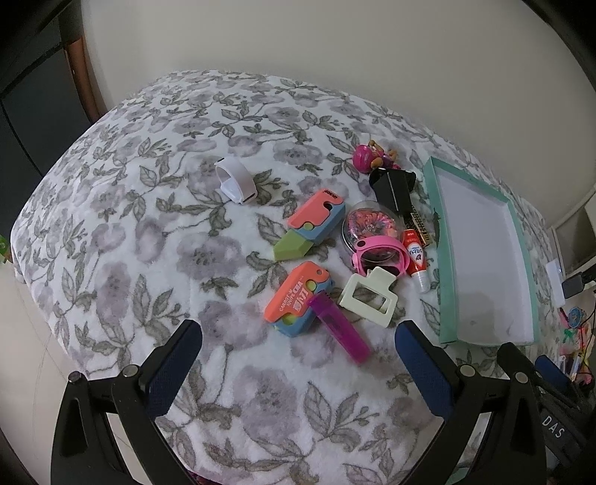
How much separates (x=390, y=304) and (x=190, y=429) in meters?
0.224

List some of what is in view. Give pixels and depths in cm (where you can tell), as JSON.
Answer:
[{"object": "translucent purple lighter", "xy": [341, 328], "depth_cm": 19.2}, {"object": "black plug", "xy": [391, 187], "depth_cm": 24.4}, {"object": "fuzzy floral blanket", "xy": [149, 231], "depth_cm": 23.2}, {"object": "red-and-white glue tube", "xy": [415, 257], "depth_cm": 23.3}, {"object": "clear round container", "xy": [367, 224]}, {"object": "pink plastic band", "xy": [380, 254]}]

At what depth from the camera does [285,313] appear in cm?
19.2

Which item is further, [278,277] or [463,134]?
[463,134]

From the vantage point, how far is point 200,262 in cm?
22.4

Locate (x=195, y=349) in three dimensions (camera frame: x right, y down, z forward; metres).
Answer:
(-0.051, 0.047, 0.100)

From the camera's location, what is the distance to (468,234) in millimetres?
280

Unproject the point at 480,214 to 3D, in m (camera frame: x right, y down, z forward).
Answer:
(0.324, -0.073, 0.304)

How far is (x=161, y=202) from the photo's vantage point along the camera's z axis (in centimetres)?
25.2

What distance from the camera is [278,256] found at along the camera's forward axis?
0.741 feet

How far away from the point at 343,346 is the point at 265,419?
99mm

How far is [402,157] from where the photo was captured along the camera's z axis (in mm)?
333

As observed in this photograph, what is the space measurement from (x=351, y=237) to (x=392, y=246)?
0.045 metres

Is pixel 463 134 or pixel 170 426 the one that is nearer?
pixel 170 426

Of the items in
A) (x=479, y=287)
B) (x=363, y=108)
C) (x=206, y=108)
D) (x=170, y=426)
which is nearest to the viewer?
(x=170, y=426)

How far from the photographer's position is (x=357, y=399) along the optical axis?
0.180 m

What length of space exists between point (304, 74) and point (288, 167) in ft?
1.174

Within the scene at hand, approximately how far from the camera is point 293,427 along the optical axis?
0.164m
